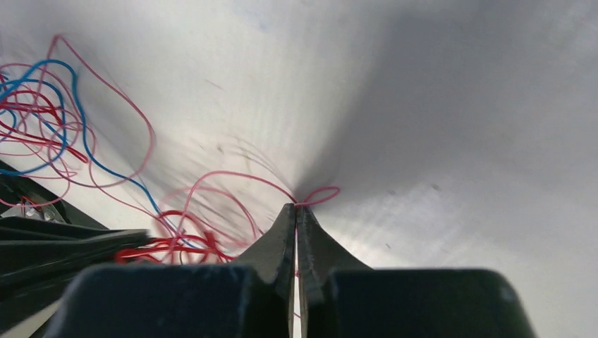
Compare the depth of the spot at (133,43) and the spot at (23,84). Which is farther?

spot at (23,84)

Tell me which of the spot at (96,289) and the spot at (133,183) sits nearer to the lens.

spot at (96,289)

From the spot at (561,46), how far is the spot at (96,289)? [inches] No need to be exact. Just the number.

4

